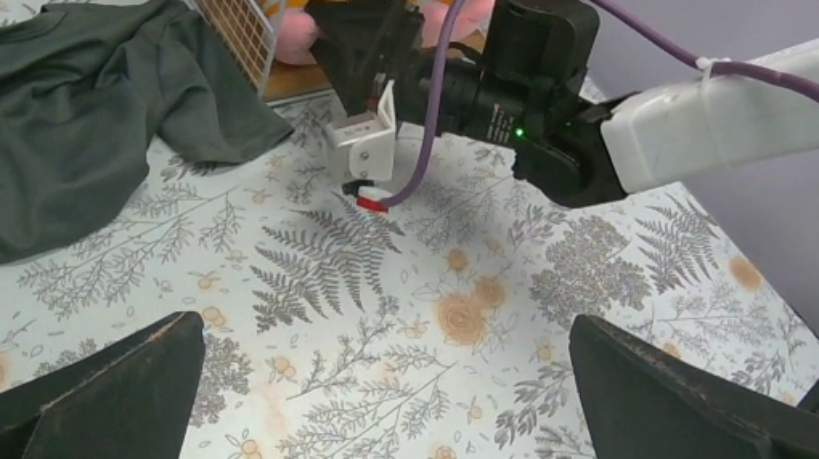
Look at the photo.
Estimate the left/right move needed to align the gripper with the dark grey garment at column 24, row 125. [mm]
Estimate: 260 millimeters to the left.

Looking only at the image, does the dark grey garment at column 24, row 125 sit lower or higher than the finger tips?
In the image, the dark grey garment at column 24, row 125 appears higher than the finger tips.

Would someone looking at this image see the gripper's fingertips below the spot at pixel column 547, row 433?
No.

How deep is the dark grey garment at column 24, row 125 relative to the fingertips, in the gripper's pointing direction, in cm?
Still 26.8 centimeters.

